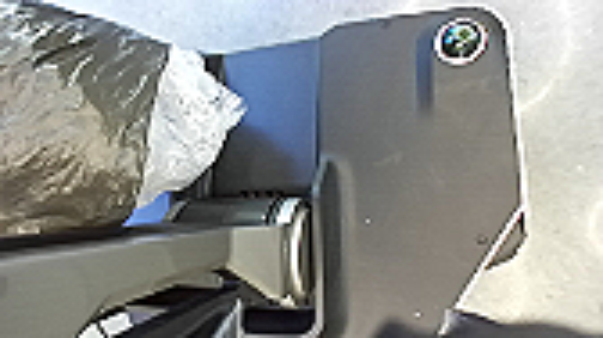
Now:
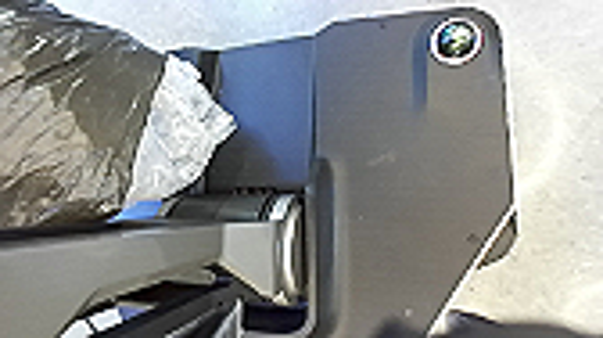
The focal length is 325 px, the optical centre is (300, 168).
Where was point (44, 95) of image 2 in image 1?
[52, 73]
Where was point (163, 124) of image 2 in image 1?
[172, 108]
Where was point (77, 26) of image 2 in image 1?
[80, 18]
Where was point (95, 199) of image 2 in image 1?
[108, 179]
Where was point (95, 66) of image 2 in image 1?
[100, 49]
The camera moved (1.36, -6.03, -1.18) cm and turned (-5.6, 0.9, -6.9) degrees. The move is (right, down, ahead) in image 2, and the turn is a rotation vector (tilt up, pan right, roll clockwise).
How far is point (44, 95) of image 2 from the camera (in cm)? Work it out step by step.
Match in image 1: (52, 73)
Lens distortion: small
With the camera's turn undone = (52, 73) rotated by (5.6, -0.9, 6.9) degrees = (50, 5)
Shift in y = 5 − 95 = -90 px
Pixels from centre = 5 − 168 = -163 px
Depth = (focal length × move down − pixels from centre × move ahead) / shift = (325 × (-6.03) − (-163) × (-1.18)) / (-90) = (-1959.75 − 192.34) / (-90) = -2152.09 / (-90) = 23.9 cm
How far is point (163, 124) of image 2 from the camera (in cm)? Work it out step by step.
Match in image 1: (172, 108)
Lens distortion: small
With the camera's turn undone = (172, 108) rotated by (5.6, -0.9, 6.9) degrees = (173, 58)
Shift in y = 58 − 124 = -66 px
Pixels from centre = 58 − 168 = -110 px
Depth = (focal length × move down − pixels from centre × move ahead) / shift = (325 × (-6.03) − (-110) × (-1.18)) / (-66) = (-1959.75 − 129.8) / (-66) = -2089.55 / (-66) = 31.7 cm
